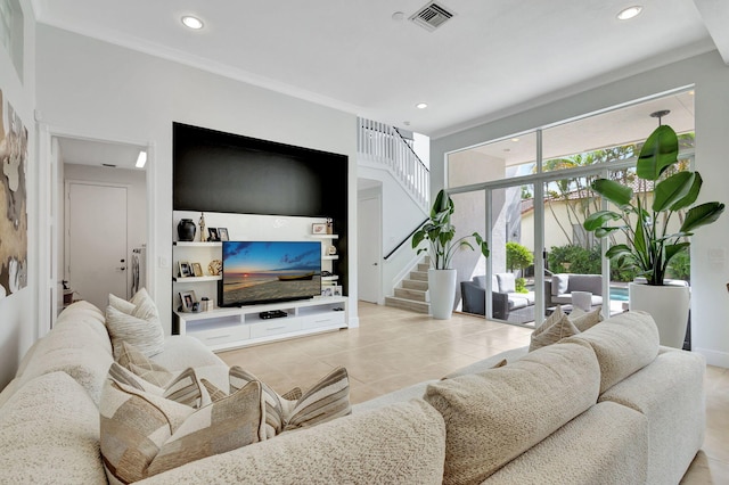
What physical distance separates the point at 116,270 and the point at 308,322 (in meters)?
3.95

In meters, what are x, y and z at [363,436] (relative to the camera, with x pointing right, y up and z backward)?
(0.00, -0.38, -0.71)

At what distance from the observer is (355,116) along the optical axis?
5277 millimetres

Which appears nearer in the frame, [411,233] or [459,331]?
[459,331]

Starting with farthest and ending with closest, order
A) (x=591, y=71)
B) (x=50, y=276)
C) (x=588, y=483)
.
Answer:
(x=591, y=71)
(x=50, y=276)
(x=588, y=483)

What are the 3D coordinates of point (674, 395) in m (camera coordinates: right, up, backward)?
(1.28, -0.63, -1.48)

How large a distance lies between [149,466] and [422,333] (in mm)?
4491

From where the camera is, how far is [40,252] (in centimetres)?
309

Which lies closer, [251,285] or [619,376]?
[619,376]

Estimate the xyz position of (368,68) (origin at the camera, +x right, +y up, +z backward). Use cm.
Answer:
(5, 197, -407)

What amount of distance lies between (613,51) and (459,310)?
427cm

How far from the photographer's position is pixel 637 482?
43.6 inches

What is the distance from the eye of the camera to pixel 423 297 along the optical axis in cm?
678

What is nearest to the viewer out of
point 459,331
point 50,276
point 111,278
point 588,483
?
point 588,483

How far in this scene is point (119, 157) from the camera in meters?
5.27

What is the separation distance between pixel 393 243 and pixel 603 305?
13.3 feet

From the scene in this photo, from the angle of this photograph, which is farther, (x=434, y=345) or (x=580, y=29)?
(x=434, y=345)

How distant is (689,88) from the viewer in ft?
12.4

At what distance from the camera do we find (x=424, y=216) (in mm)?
8328

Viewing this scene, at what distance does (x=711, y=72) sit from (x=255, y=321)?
552 centimetres

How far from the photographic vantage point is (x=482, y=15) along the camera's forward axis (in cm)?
313

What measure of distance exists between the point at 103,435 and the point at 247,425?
11.9 inches

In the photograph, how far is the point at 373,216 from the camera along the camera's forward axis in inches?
305
